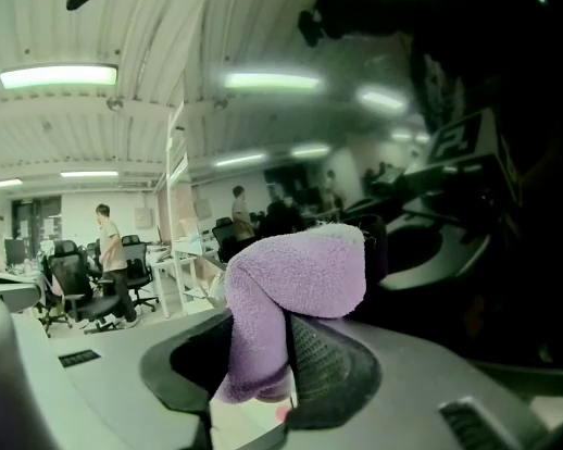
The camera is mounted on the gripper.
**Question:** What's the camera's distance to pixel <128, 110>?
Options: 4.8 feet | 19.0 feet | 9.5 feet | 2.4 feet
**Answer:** 4.8 feet

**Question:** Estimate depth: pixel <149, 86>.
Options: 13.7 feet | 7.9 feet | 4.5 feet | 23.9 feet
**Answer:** 4.5 feet

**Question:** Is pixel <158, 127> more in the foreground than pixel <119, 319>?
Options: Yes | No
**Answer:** No

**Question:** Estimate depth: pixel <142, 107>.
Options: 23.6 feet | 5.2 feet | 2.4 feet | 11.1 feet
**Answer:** 5.2 feet

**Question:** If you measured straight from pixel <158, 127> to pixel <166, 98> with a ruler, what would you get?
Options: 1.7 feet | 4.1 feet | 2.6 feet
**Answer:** 2.6 feet

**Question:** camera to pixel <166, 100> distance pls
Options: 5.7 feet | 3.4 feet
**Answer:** 5.7 feet

